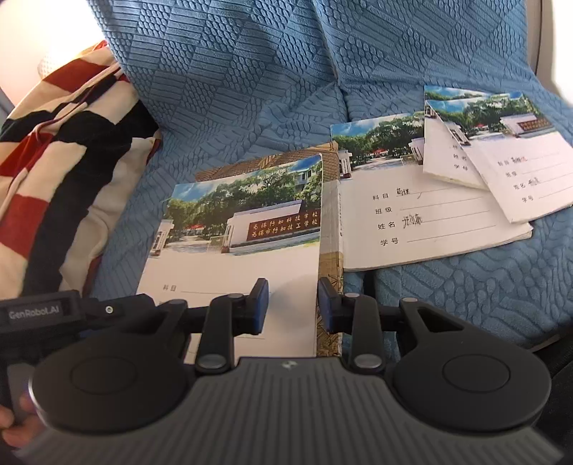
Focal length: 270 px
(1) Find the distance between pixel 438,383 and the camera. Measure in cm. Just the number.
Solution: 4.4
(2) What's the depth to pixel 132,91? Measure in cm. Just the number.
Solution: 38.4
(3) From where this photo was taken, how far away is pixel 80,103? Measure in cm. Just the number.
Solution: 32.4
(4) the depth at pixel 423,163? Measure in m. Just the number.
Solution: 0.220
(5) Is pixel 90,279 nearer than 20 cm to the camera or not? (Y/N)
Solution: N
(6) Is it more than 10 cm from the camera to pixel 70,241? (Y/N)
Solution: Y
